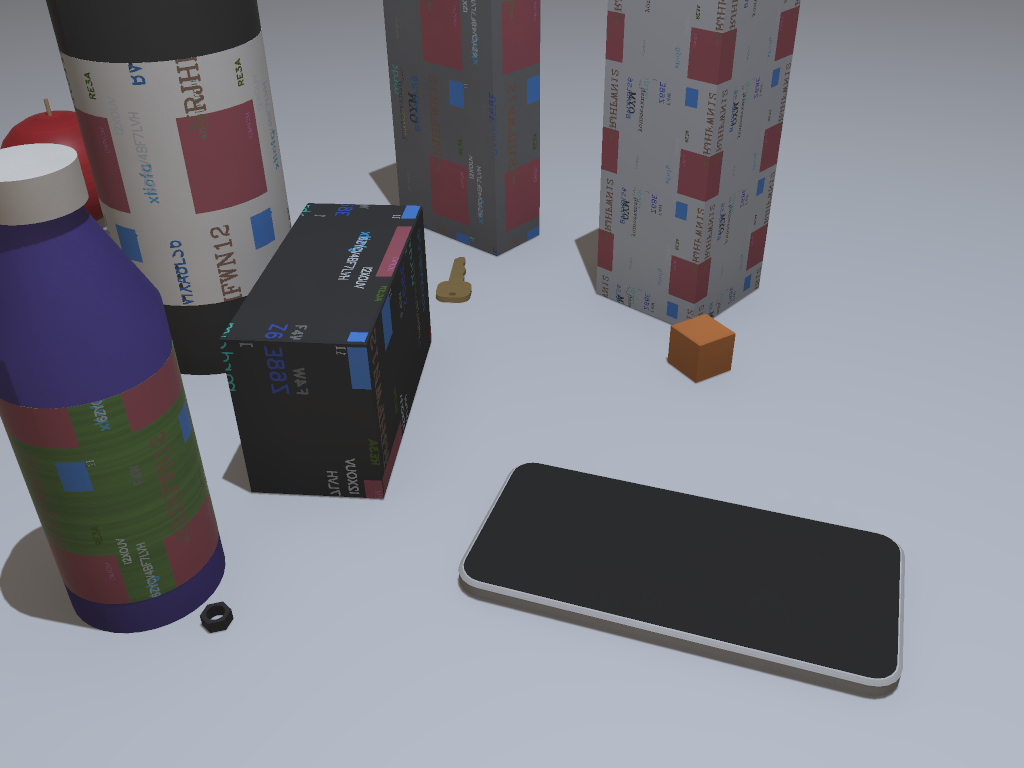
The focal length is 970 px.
As seen in the photo, which lies farther from the camera: the spot at pixel (504,190) or the phone located at (696,575)?
Options: the phone located at (696,575) | the spot at pixel (504,190)
the spot at pixel (504,190)
If you measured from the camera, how much farther would the spot at pixel (275,23) be than the block located at (701,347)?
Options: 61.2 cm | 28.8 cm
61.2 cm
What distance is the spot at pixel (474,508) from the camera at?
Options: 40.3 cm | 67.0 cm
40.3 cm
